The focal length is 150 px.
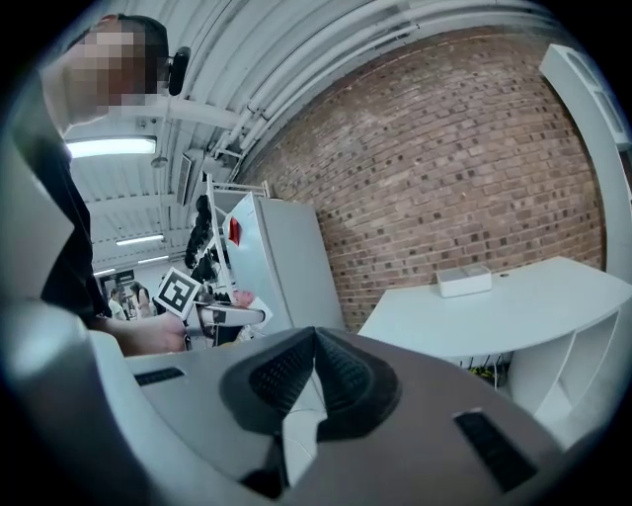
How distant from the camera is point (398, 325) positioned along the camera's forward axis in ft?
1.793

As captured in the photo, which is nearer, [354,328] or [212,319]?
[212,319]

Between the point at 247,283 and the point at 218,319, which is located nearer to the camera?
the point at 218,319

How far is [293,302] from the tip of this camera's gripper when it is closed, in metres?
0.755

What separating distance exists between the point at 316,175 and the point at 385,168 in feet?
1.866

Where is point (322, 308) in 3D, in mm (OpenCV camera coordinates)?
(32, 384, 999)

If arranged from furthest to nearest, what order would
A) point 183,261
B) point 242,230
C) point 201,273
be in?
1. point 183,261
2. point 201,273
3. point 242,230

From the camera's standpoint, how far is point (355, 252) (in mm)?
1086

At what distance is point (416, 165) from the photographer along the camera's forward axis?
0.734 metres

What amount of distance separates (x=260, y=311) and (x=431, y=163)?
109.7cm

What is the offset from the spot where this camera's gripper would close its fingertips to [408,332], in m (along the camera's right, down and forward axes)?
(0.355, 0.250, 0.376)

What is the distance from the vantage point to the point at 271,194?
155.5cm

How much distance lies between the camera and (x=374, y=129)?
0.824m

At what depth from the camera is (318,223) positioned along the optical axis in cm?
116.0

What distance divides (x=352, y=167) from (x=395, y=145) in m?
0.335

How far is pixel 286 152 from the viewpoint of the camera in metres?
1.331

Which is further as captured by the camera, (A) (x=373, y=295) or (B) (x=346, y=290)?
(B) (x=346, y=290)

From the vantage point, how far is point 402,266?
2.935 ft

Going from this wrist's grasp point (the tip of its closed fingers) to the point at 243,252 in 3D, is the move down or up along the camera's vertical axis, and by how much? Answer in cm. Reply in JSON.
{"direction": "up", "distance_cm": 6.1}

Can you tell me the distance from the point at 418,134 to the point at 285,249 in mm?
1098

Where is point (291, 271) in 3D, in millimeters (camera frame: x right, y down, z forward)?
(-152, 103, 855)

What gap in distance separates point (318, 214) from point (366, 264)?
1.846 ft

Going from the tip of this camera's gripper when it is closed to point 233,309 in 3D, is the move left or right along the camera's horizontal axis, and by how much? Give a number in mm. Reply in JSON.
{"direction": "left", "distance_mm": 135}

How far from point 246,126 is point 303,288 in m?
1.646

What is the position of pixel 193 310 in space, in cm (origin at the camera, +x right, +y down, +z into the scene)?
(-20.3, 9.3, 19.2)

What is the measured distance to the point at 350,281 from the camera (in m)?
1.145

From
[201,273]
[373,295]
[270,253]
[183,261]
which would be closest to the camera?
[270,253]
